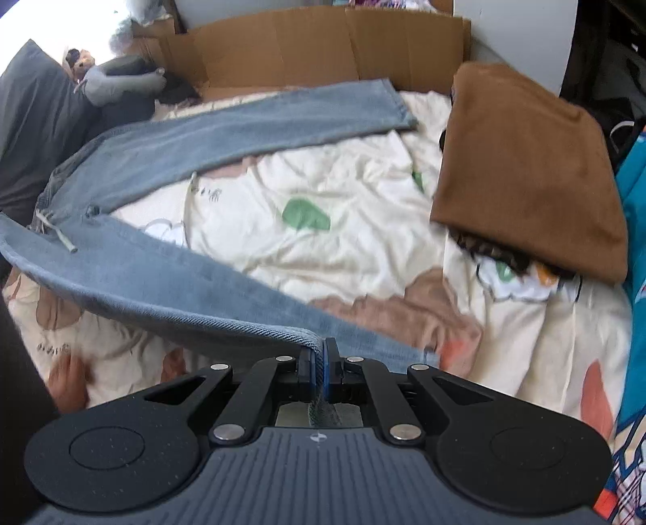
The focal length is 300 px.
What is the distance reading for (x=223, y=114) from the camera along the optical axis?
0.56 m

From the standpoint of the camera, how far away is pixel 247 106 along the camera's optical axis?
1.827ft

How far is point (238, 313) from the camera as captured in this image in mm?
318

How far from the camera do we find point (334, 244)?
1.118 feet

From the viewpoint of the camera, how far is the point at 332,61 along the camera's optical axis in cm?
56.1

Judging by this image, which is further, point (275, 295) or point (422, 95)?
point (422, 95)

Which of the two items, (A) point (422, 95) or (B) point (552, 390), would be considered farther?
(A) point (422, 95)

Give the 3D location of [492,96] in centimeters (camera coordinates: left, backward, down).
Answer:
(-21.8, -28.6, -22.2)

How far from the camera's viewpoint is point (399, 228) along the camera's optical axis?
13.40 inches

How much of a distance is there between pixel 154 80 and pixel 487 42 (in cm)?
81.4

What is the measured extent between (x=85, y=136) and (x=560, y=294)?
3.372 feet

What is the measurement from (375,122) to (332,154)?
0.10 metres

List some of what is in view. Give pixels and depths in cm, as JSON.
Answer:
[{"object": "bed", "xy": [355, 225], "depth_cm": 35.6}, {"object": "cardboard", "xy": [323, 44], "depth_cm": 52.7}]

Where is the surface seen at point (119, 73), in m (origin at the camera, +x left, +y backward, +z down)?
(0.616, -0.617, -0.612)

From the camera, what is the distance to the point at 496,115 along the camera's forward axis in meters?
0.28

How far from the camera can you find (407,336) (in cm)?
28.2

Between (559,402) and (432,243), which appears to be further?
(432,243)

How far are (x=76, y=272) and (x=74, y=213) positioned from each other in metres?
0.17
